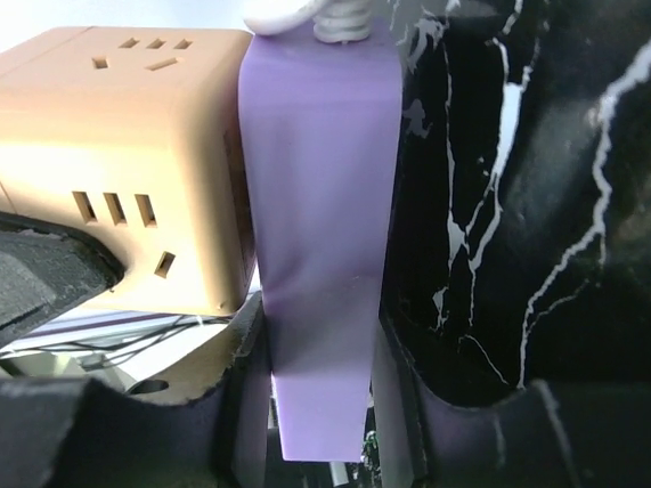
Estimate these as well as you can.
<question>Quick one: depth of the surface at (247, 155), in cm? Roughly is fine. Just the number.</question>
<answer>9</answer>
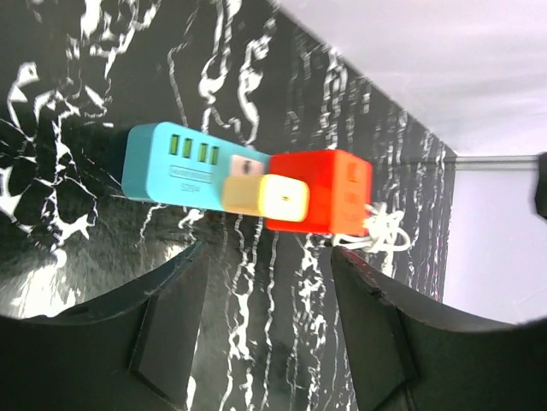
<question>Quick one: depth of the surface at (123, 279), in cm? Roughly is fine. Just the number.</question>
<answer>22</answer>
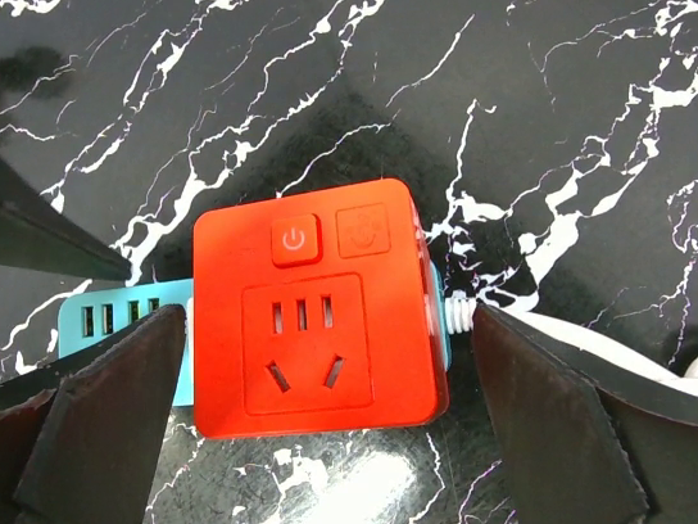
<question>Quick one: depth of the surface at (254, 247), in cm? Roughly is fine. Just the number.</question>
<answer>13</answer>
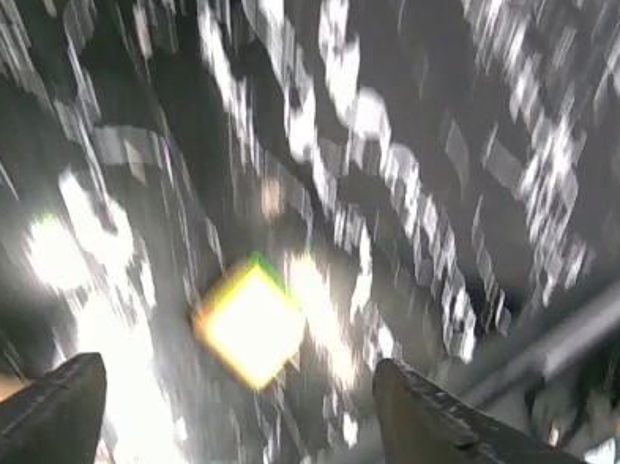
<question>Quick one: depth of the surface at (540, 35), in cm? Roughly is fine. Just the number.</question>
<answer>46</answer>
